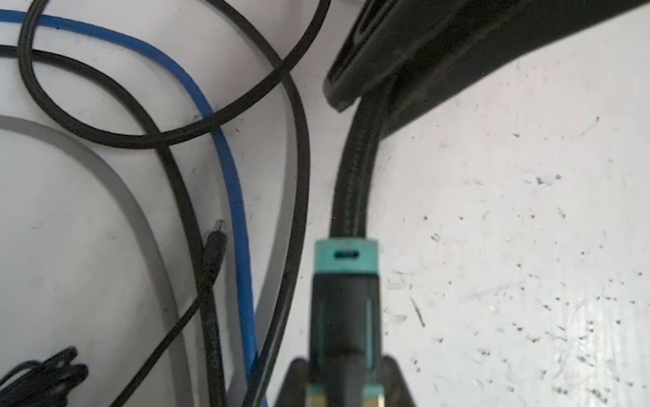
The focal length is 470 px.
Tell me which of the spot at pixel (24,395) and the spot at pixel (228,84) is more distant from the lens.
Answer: The spot at pixel (228,84).
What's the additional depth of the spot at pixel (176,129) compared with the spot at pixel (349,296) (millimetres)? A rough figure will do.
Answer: 151 mm.
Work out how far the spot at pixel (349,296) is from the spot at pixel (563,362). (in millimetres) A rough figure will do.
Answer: 153 mm.
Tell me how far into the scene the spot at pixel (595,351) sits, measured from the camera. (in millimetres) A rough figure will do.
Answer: 199 mm.
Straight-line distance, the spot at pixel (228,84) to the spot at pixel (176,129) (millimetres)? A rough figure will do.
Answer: 39 mm.
